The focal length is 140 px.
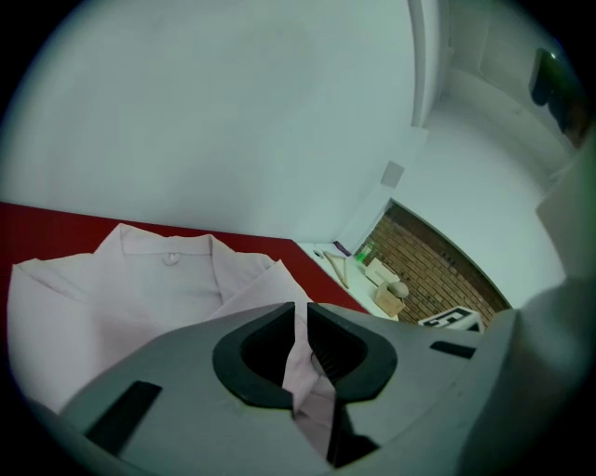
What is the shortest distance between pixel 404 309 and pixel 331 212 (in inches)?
49.10

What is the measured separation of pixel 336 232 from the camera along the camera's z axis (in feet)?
3.666

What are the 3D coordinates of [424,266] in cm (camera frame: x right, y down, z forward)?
(117.5, 29.4, 107.7)

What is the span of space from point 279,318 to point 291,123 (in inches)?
15.54

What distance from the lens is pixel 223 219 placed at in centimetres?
34.2

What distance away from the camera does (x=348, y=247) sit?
125.4 cm

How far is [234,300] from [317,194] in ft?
1.650

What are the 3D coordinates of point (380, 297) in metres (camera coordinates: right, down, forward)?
(0.347, 0.274, 0.540)

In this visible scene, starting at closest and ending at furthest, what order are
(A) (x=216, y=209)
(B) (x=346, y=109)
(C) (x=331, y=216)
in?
(A) (x=216, y=209) < (B) (x=346, y=109) < (C) (x=331, y=216)

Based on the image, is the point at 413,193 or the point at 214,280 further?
the point at 413,193

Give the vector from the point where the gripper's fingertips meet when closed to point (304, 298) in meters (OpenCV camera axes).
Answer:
(-0.002, 0.085, 0.182)

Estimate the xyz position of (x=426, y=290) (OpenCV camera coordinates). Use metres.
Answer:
(1.200, 0.529, 1.037)

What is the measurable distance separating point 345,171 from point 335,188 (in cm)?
9.2

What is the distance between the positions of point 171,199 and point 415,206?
154.8 centimetres

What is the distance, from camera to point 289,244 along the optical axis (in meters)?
0.560

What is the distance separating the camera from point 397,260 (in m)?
1.211

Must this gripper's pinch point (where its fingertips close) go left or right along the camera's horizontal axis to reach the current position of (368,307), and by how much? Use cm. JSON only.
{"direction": "right", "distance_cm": 25.5}

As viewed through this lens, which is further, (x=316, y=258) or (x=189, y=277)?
(x=316, y=258)

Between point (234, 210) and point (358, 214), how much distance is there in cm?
112.8

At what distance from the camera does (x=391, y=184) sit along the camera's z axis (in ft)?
3.593

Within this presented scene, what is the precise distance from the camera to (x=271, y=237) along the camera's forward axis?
52.0 cm

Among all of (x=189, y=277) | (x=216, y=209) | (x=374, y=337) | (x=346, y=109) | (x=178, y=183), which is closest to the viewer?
(x=374, y=337)

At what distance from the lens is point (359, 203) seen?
1.095 meters

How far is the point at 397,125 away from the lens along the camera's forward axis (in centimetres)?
70.7

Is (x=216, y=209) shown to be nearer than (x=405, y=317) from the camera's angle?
Yes

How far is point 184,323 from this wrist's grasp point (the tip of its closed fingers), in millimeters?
159

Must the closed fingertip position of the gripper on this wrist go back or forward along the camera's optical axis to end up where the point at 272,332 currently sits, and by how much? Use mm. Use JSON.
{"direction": "back", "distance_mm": 37}
